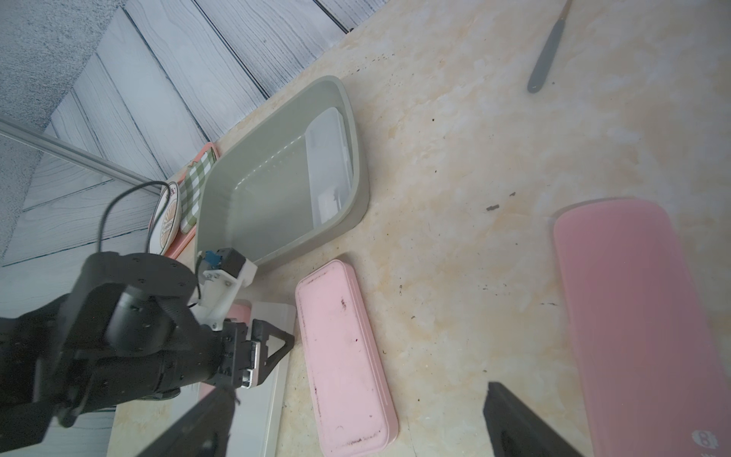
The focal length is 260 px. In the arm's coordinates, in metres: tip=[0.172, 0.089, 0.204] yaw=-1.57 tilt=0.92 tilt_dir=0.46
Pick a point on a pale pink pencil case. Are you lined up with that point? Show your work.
Pale pink pencil case: pixel (356, 419)
Going straight down, the gripper lands at: (462, 356)
Error right in the picture: about -0.106 m
Error up in the picture: about -0.059 m
Picture right, in the arm's axes = (cos(yaw), sin(yaw)) = (cos(-1.57), sin(-1.57)) = (0.001, -1.000)
Picture up, in the arm's axes = (-sin(yaw), cos(yaw)) = (1.000, 0.001)
Move = error right * picture right + error up * picture up = -0.106 * (0.001, -1.000) + (-0.059) * (1.000, 0.001) = (-0.059, 0.106) m
New position = tip + move = (0.172, 0.089) + (-0.059, 0.106) = (0.113, 0.195) m
Distance to move = sqrt((-0.059)^2 + 0.106^2) = 0.121 m
Lined up (within 0.02 m)? 0.121 >= 0.02, so no
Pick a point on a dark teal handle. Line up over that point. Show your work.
Dark teal handle: pixel (544, 62)
Going straight down, the gripper lands at: (462, 356)
Error right in the picture: about 0.124 m
Error up in the picture: about 0.290 m
Picture right, in the arm's axes = (cos(yaw), sin(yaw)) = (cos(-1.57), sin(-1.57)) = (0.001, -1.000)
Picture up, in the arm's axes = (-sin(yaw), cos(yaw)) = (1.000, 0.001)
Move = error right * picture right + error up * picture up = 0.124 * (0.001, -1.000) + 0.290 * (1.000, 0.001) = (0.290, -0.124) m
New position = tip + move = (0.172, 0.089) + (0.290, -0.124) = (0.462, -0.035) m
Distance to move = sqrt(0.290^2 + (-0.124)^2) = 0.315 m
Lined up before moving (within 0.02 m)? 0.315 >= 0.02, so no
